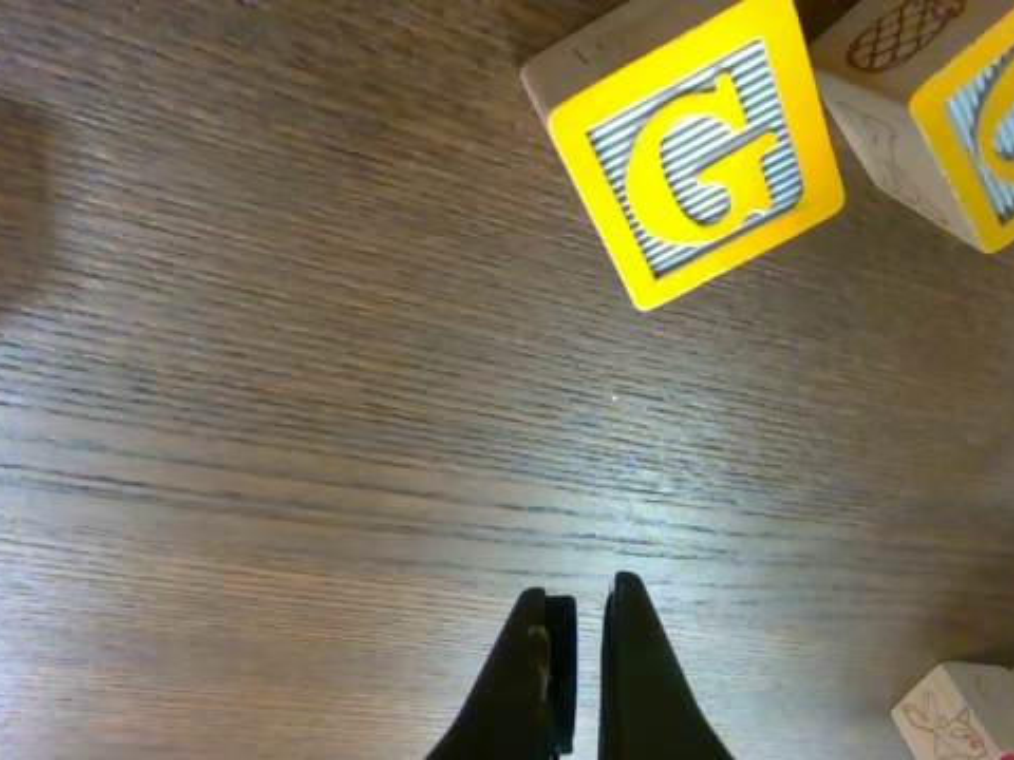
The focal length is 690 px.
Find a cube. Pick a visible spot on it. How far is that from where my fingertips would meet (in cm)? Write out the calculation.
Where the fingertips would meet: at (556, 623), depth ≈ 9.5 cm
Cube: at (672, 91), depth ≈ 7.8 cm
Ahead = object depth - fingertip depth = 7.8 - 9.5 = -1.7 cm
Right of the fingertips ≈ 1.3 cm
Down from the fingertips ≈ -6.7 cm
Total distance = √(ahead² + right² + down²) = √((-1.7)² + 1.3² + (-6.7)²) = 7.0 cm
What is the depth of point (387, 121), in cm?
10.5
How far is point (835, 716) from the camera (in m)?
0.225
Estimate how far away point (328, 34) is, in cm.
9.7
